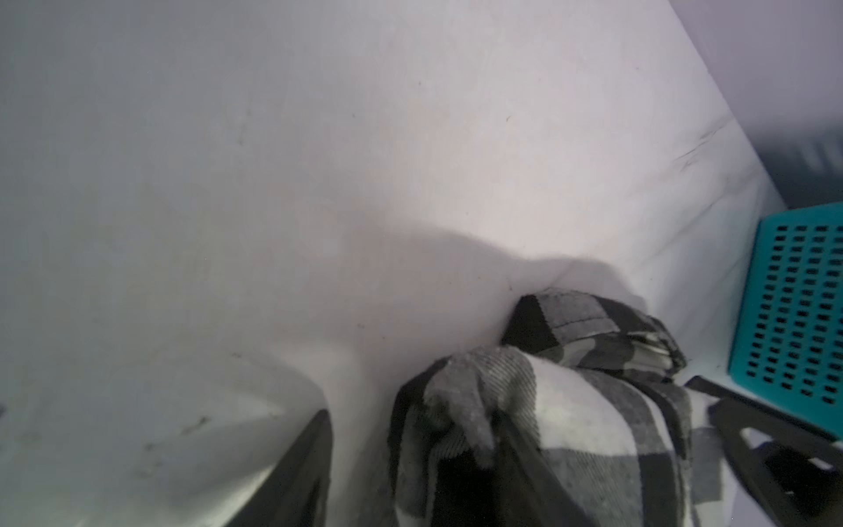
<question>sideways move needed to align with the cloth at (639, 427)? No need to be exact. Reply in plain English.</question>
<answer>78 mm to the right, more or less.</answer>
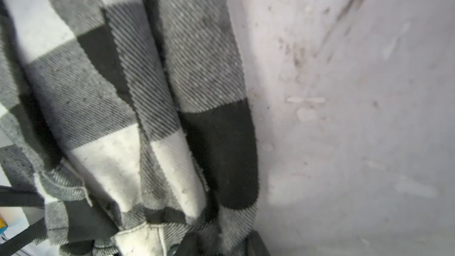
<question>sideways move needed to align with the cloth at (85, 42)? No need to be exact. Reply in plain English.</question>
<answer>43 mm to the left, more or less.</answer>
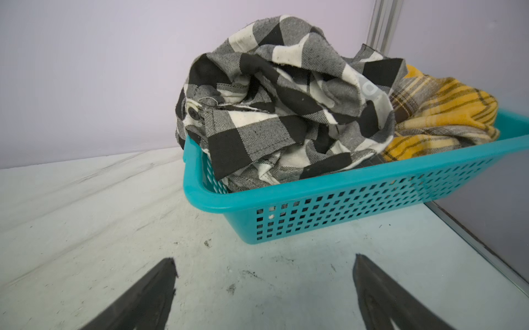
<question>sideways move needed to align with the cloth at (285, 109)? No need to be exact. Reply in plain English.</question>
<answer>24 mm to the right, more or less.</answer>
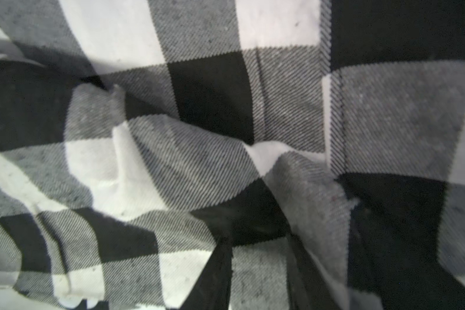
<question>sideways move needed to align with the cloth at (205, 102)? No need to be exact. Reply in plain English.</question>
<answer>22 mm to the left, more or less.</answer>
